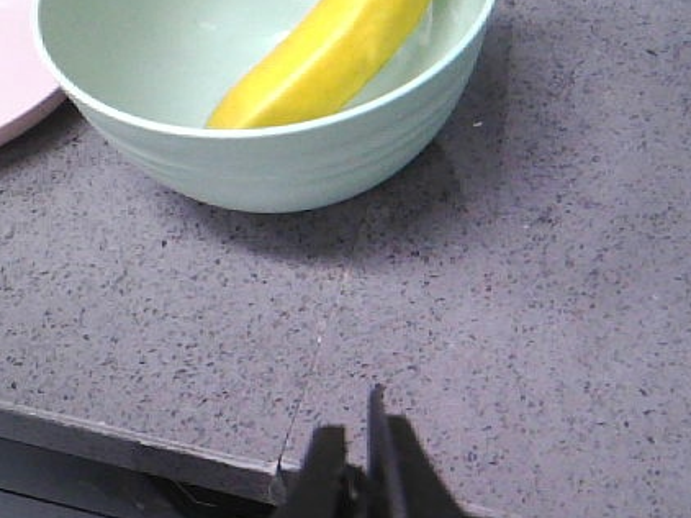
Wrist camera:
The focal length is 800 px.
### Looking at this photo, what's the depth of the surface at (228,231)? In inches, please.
15.0 in.

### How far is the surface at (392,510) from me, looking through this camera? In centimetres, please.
8.8 cm.

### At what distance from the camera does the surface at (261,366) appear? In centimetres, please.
33.6 cm.

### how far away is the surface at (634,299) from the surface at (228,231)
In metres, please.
0.185 m.

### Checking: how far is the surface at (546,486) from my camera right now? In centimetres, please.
29.7 cm.

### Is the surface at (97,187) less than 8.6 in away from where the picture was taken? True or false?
False.

